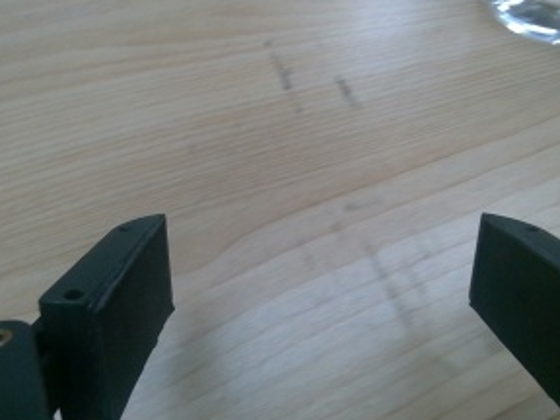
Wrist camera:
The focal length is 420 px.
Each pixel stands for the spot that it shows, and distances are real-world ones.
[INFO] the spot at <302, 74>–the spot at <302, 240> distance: 7.3 cm.
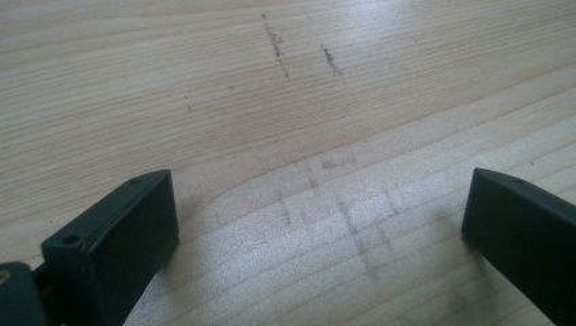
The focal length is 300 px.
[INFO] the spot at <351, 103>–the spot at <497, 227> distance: 6.7 cm.
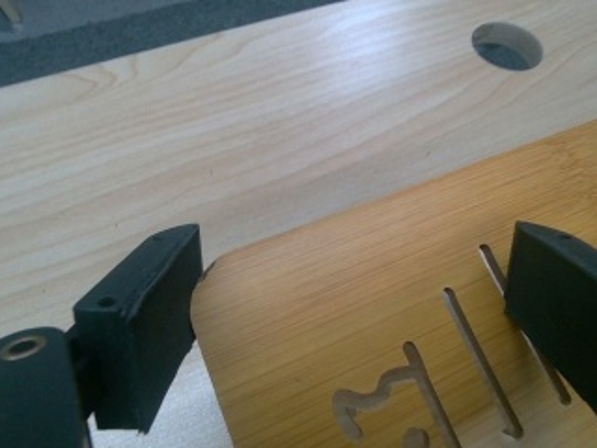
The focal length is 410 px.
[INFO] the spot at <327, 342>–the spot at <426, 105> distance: 20.3 cm.
